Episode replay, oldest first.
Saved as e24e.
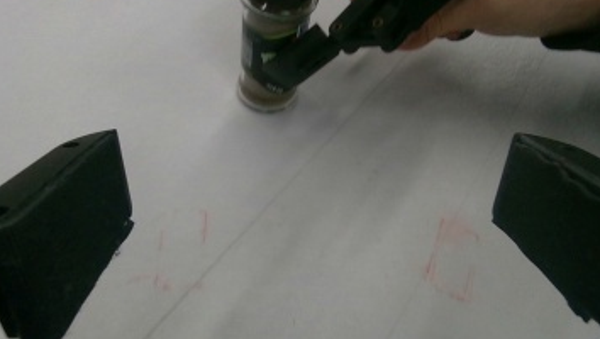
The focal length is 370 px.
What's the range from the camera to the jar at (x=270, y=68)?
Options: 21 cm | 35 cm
21 cm
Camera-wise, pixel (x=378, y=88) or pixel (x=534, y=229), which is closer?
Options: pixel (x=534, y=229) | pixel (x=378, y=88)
pixel (x=534, y=229)
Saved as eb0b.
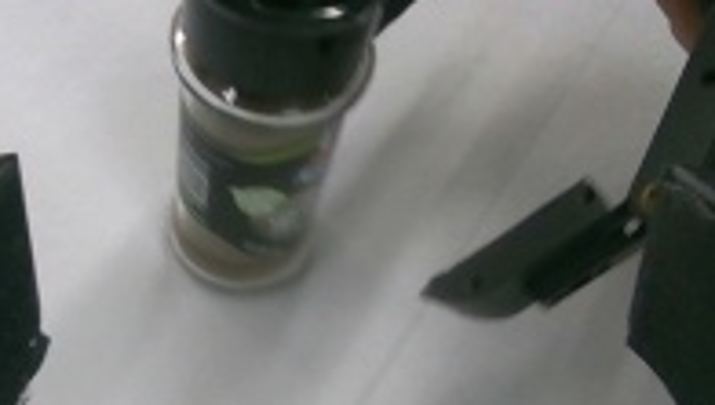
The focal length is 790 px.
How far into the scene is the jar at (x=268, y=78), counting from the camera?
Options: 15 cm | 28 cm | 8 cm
15 cm
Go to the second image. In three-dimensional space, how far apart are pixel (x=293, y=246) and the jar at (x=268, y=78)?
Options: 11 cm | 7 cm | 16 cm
7 cm
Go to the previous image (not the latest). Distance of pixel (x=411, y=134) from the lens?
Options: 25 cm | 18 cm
25 cm
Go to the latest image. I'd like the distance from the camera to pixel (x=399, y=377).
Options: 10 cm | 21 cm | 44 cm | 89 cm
21 cm
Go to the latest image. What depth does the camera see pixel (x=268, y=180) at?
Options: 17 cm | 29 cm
17 cm
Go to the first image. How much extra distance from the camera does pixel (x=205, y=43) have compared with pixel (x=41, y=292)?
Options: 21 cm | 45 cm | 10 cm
21 cm
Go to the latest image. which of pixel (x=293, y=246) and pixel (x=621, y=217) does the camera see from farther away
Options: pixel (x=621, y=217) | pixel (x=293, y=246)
pixel (x=293, y=246)
